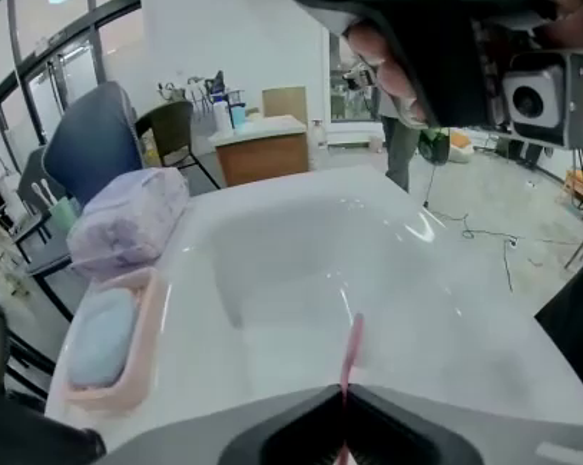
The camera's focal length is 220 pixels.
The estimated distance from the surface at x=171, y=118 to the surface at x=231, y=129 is 0.395 meters.
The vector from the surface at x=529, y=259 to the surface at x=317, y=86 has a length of 3.395 meters.
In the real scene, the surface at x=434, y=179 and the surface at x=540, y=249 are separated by 1.464 meters, point to point.
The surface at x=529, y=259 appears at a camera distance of 1.079 meters.
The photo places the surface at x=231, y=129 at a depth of 0.985 meters.
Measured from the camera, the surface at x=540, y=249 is 1.127 meters away.
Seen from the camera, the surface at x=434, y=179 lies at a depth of 2.303 meters.
